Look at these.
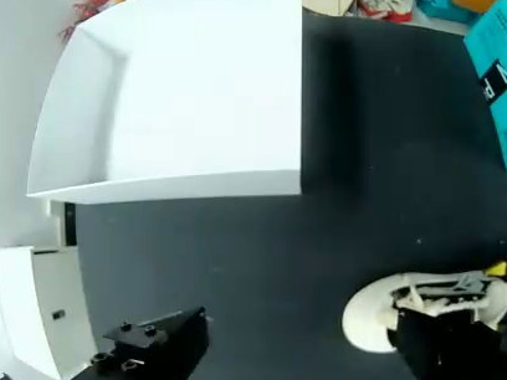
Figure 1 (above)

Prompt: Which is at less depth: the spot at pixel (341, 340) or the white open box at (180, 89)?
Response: spot at pixel (341, 340)

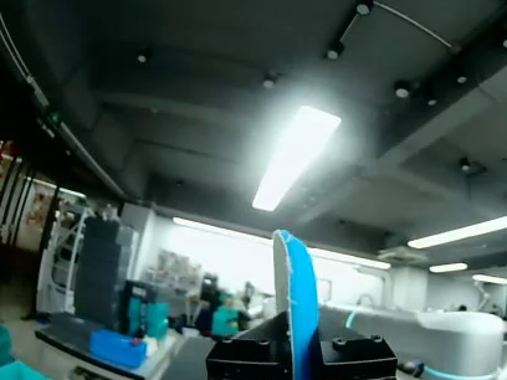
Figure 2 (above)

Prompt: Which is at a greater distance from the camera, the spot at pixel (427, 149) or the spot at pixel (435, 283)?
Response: spot at pixel (435, 283)

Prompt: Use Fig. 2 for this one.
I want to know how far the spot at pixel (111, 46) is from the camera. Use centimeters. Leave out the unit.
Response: 209.6

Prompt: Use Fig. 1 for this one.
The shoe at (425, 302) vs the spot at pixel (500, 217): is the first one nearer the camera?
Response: Yep.

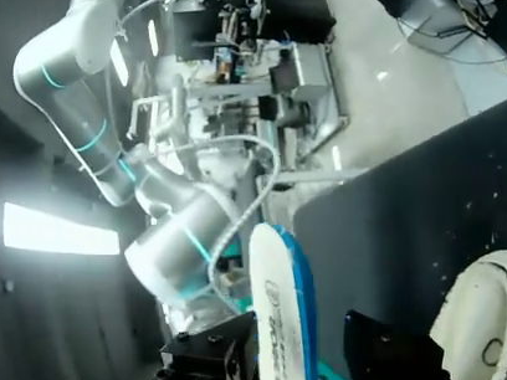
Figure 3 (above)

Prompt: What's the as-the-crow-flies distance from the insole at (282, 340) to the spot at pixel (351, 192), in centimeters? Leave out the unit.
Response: 31.9

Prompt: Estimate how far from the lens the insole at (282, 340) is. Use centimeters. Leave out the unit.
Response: 10.3

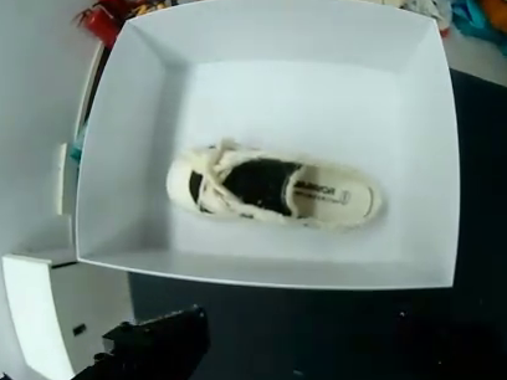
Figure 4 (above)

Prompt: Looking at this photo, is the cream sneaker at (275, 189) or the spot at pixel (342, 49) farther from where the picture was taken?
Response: spot at pixel (342, 49)

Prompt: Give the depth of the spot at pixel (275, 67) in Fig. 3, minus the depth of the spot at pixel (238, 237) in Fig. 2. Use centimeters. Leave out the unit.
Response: -339.4

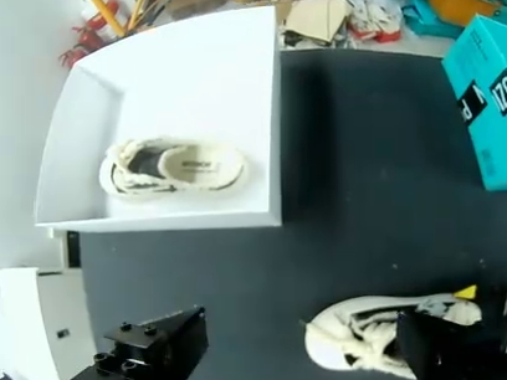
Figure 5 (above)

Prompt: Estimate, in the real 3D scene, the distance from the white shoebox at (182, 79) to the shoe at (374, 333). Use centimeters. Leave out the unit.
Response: 52.2

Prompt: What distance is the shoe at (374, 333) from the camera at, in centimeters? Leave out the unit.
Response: 25.0

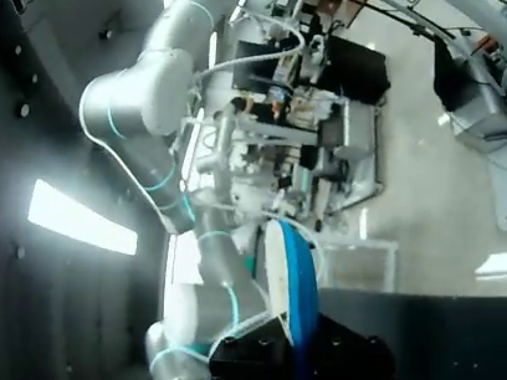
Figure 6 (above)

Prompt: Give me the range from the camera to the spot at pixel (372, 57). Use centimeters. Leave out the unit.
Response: 188.3

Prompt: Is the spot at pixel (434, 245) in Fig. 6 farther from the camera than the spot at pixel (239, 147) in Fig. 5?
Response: Yep.

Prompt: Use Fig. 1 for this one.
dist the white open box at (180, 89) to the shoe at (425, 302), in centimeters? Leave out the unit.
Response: 46.3

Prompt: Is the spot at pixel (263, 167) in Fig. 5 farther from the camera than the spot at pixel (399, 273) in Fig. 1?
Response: Yep.

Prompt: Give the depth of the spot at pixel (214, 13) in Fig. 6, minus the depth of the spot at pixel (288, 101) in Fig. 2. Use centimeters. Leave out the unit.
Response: -198.6

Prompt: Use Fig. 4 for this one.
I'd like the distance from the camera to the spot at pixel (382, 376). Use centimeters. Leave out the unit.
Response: 28.8

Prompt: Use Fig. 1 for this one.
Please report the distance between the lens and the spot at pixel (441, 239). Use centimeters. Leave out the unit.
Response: 30.0

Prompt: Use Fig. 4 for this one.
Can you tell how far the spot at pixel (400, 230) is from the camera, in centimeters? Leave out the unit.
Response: 31.1

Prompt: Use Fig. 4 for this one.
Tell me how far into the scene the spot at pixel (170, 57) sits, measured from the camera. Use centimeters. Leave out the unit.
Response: 37.0

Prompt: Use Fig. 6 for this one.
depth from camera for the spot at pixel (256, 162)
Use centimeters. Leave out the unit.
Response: 408.7

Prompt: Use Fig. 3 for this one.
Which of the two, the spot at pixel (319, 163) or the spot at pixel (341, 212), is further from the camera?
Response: spot at pixel (319, 163)

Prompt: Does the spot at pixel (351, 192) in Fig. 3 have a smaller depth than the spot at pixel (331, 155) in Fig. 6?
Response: Yep.

